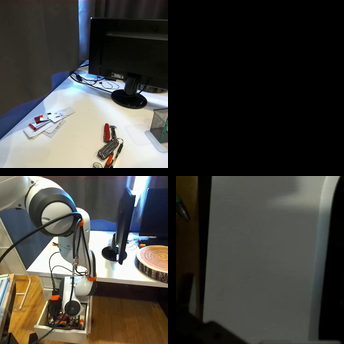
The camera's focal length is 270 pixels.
Q1. What's the depth to point (268, 328)? Reply in plain English.
A1. Roughly 17.3 centimeters from the viewpoint.

Q2. How far does point (285, 299) lie from the point of view of this shot? Reply in plain English.
A2. 16.6 centimeters.

Q3. Looking at this photo, is point (314, 223) or point (213, 239) farther from where the picture was taken? Reply in plain English.
A3. Farther: point (213, 239)

Q4. Estimate the distance that separates point (314, 223) and point (257, 235). Reply in plain English.
A4. That's roughly 3.7 centimeters.

Q5. Give an estimate of the distance between point (285, 299) and point (218, 314). Reply in plain English.
A5. 5.7 centimeters or so.

